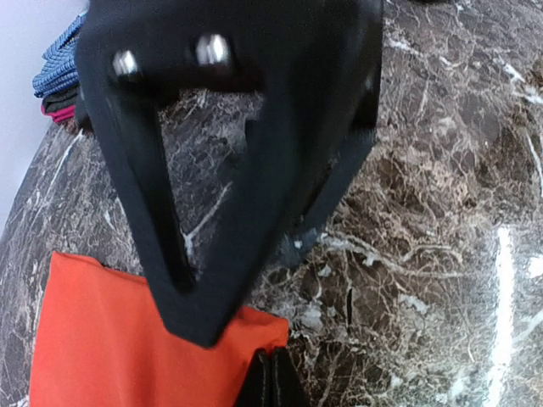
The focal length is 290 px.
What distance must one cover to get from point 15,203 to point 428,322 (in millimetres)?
500

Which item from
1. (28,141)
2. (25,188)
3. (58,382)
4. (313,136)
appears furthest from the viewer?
(28,141)

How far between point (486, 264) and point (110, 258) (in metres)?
0.24

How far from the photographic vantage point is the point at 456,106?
0.15 metres

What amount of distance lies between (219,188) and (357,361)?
131mm

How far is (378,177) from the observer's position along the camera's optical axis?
0.15 metres

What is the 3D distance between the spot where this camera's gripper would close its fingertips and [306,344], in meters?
0.04

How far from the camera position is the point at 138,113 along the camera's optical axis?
0.06 m

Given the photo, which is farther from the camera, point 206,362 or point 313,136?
point 206,362

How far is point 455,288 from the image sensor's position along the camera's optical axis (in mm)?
113

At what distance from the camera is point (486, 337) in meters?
0.10

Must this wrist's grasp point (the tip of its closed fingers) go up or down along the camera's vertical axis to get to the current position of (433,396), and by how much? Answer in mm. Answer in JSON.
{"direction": "down", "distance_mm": 32}

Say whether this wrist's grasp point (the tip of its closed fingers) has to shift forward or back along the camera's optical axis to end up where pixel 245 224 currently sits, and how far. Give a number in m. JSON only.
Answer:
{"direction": "back", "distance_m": 0.042}

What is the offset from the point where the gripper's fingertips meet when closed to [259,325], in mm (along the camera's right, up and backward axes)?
(-5, -5, -42)

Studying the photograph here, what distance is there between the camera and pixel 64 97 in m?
0.32

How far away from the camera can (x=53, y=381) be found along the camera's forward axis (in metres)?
0.17

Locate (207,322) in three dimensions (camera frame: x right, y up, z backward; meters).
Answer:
(-0.013, -0.027, -0.062)

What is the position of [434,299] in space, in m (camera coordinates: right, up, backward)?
(0.080, -0.044, -0.115)

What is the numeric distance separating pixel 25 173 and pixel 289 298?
49.1cm

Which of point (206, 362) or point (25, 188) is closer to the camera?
point (206, 362)

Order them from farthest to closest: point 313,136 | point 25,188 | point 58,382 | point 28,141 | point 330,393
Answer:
point 28,141 > point 25,188 > point 58,382 > point 330,393 > point 313,136

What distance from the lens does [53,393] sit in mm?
163

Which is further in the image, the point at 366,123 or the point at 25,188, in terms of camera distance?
the point at 25,188

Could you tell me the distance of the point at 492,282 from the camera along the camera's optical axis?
0.11m

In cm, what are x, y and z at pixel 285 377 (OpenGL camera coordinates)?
(0.6, -4.8, -7.0)

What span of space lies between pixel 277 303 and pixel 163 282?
9.1 centimetres

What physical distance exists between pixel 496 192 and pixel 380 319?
0.303 feet
